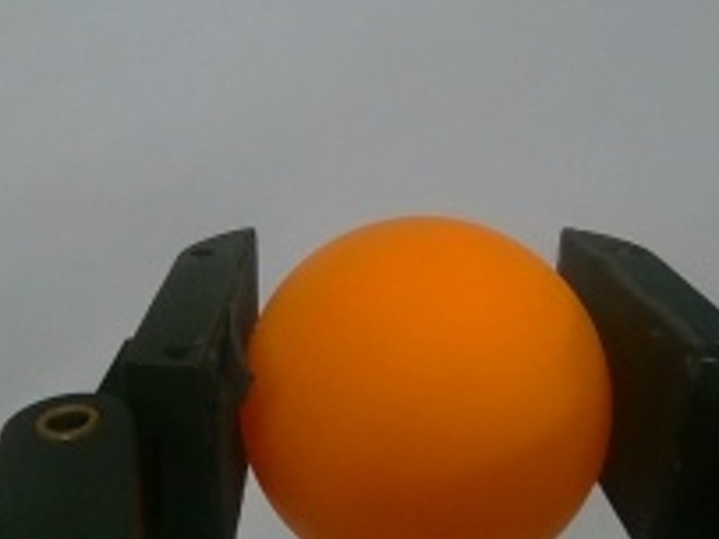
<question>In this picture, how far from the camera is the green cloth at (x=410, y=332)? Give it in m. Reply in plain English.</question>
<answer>I can't see the green cloth here.</answer>
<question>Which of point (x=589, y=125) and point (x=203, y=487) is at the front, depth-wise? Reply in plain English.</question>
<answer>I'd say point (x=203, y=487).</answer>
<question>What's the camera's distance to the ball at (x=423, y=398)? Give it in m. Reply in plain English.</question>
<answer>0.080 m, roughly.</answer>
